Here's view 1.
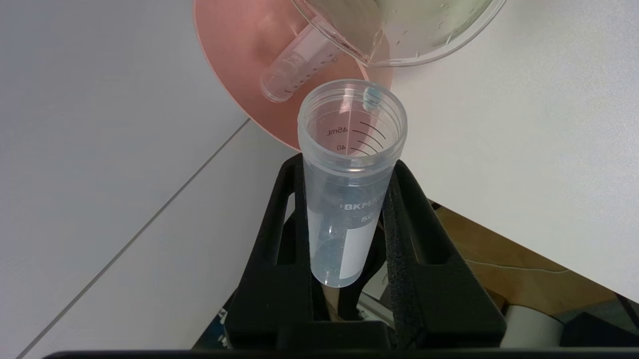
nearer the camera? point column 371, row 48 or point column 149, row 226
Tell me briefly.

Closer: point column 371, row 48

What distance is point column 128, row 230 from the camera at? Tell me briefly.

About 345 mm from the camera.

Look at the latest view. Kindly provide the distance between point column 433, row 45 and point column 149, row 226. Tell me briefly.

Close to 362 mm.

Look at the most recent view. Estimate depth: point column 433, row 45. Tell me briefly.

106 mm, roughly.

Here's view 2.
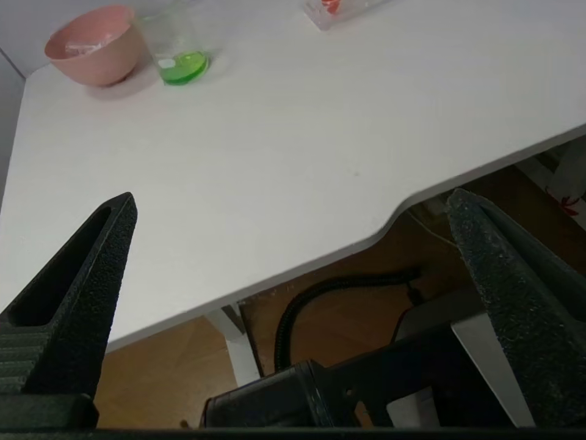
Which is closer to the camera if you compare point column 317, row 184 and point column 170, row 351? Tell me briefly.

I'd say point column 317, row 184.

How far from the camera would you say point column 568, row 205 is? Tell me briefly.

1253 mm, roughly.

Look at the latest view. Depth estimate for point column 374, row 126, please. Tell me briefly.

Looks like 437 mm.

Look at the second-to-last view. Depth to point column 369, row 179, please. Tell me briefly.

Approximately 102 mm.

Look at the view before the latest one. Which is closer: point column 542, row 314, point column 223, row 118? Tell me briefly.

Closer: point column 223, row 118

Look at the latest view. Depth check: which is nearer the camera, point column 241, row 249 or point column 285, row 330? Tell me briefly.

I'd say point column 241, row 249.

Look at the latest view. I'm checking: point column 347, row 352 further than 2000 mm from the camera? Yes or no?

No.

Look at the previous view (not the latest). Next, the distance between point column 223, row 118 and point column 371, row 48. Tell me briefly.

I get 304 mm.

